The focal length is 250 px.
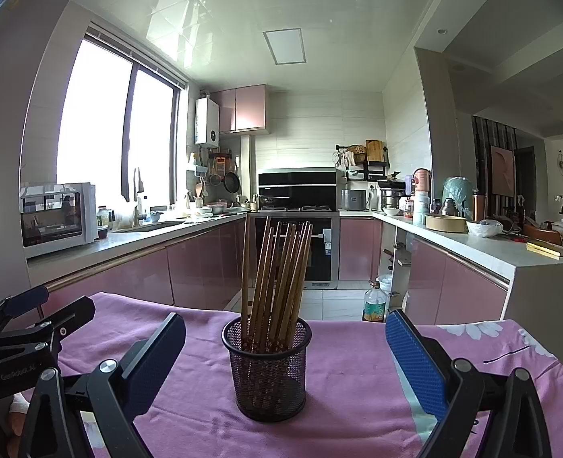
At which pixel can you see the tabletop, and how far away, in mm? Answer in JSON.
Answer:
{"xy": [363, 422], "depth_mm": 189}

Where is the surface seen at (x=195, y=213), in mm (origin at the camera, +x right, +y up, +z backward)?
(-658, 122, -1827)

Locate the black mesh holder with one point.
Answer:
(268, 374)

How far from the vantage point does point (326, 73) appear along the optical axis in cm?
215.8

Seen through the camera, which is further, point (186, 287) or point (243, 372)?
point (186, 287)

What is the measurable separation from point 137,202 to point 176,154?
36.91 inches

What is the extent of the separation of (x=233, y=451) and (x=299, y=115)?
2.961 meters

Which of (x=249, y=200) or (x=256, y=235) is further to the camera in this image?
(x=249, y=200)

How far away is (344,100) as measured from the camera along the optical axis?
2.576 metres

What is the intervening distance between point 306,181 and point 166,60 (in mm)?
1904

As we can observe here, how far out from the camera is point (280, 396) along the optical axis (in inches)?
7.81

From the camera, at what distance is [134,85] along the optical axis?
143.6 cm

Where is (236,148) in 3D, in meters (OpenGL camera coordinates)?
(-0.523, 0.940, -2.767)

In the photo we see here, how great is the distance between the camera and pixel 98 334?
32.6cm

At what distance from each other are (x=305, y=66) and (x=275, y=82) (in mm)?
468

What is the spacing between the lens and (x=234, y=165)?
2799 mm

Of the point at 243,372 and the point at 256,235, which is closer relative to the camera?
the point at 243,372

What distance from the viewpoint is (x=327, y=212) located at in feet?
7.387

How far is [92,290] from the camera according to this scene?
607 millimetres
